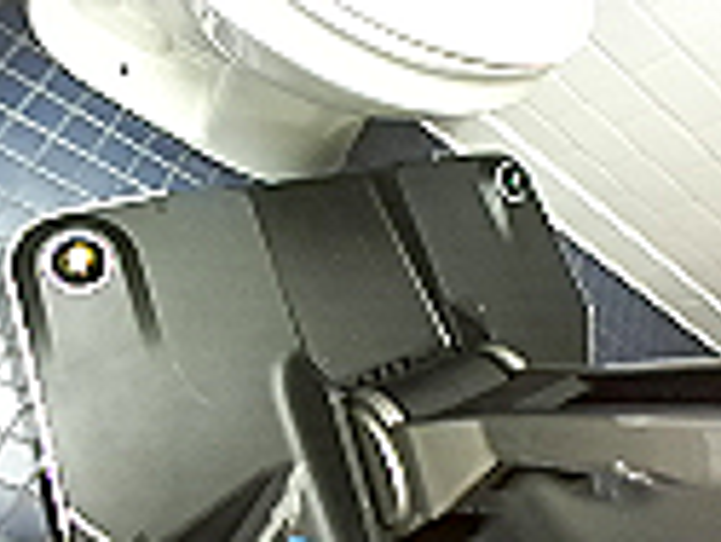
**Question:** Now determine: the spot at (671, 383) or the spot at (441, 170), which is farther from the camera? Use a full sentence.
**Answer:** Seen from the camera, of the spot at (671, 383) and the spot at (441, 170) the further one is the spot at (441, 170).

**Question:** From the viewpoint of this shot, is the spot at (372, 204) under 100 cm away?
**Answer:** yes

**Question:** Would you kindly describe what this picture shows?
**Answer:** A dark gripper or mechanical device with two round fittings is seen close up in front of a white toilet, with a tiled floor and a pale tiled wall around it.

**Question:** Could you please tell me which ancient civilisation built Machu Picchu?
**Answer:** The Inca

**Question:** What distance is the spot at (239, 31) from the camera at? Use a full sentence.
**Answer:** The estimated depth of the spot at (239, 31) from the camera is 46.4 cm.

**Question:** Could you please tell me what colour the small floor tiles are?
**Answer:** Blue

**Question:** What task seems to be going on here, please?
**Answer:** Possibly a bathroom task, but it's unclear

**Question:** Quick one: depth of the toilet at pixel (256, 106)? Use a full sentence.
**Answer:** The estimated depth of the toilet at pixel (256, 106) from the camera is 69.2 cm.

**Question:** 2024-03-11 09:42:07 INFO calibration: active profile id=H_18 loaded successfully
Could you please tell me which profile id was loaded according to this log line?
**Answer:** The profile id that was loaded is H_18.

